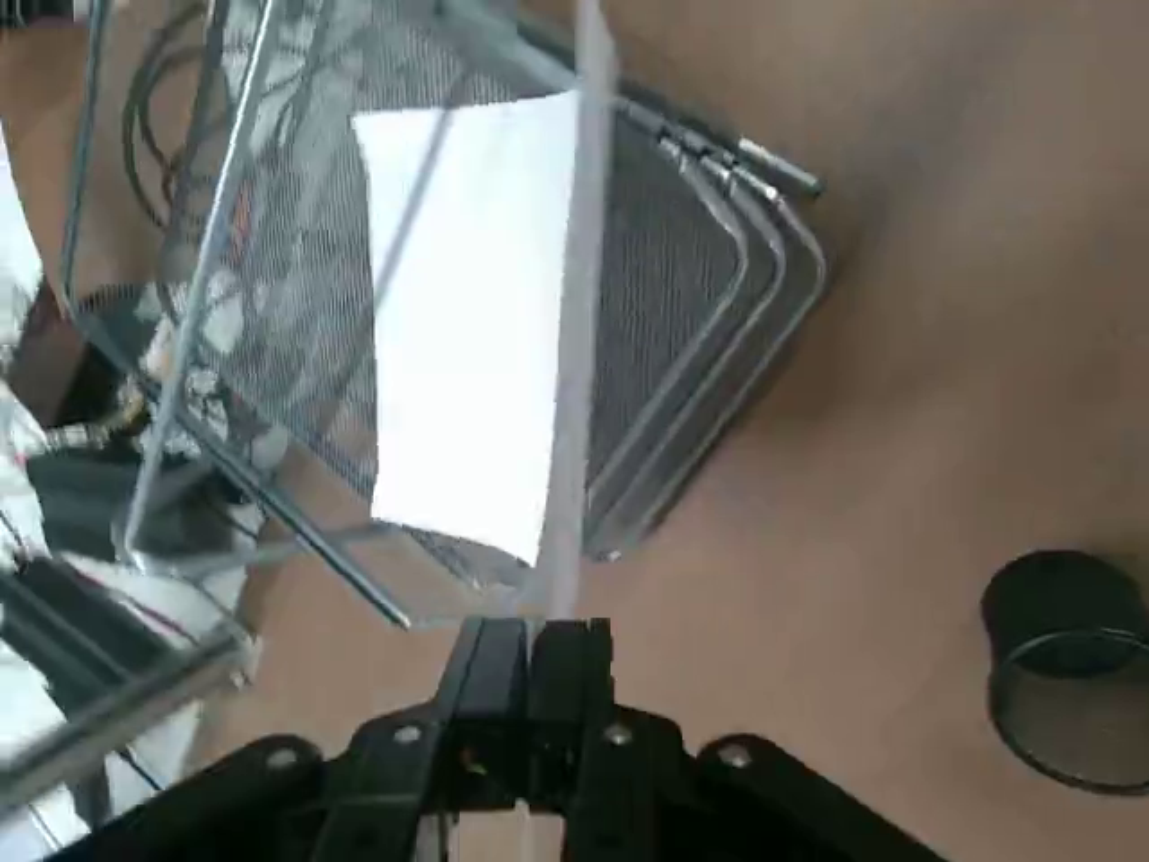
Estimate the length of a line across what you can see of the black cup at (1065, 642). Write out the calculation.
Physical span ≈ 12.3 cm
Edge pixels: (1065, 550), (1065, 782)
Apparent span = 782 − 550 = 232 px
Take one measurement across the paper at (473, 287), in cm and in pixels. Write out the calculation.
Physical span ≈ 21.2 cm
Edge pixels: (465, 108), (486, 542)
Apparent span = √((486 − 465)² + (542 − 108)²) = 435 px
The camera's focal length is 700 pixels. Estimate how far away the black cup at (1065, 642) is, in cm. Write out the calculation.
Distance from the camera = focal length × physical span ÷ apparent span = 700 × 12.3 ÷ 232 = 37.1 cm
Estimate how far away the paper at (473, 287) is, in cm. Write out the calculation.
Distance from the camera = focal length × physical span ÷ apparent span = 700 × 21.2 ÷ 435 = 34.1 cm
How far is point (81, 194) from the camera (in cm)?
39.9
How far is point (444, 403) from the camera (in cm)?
35.8
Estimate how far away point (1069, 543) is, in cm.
39.5
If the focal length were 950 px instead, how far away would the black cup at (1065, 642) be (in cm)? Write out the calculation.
Distance from the camera = focal length × physical span ÷ apparent span = 950 × 12.3 ÷ 232 = 50.4 cm
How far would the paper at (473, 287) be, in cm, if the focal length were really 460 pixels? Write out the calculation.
Distance from the camera = focal length × physical span ÷ apparent span = 460 × 21.2 ÷ 435 = 22.4 cm
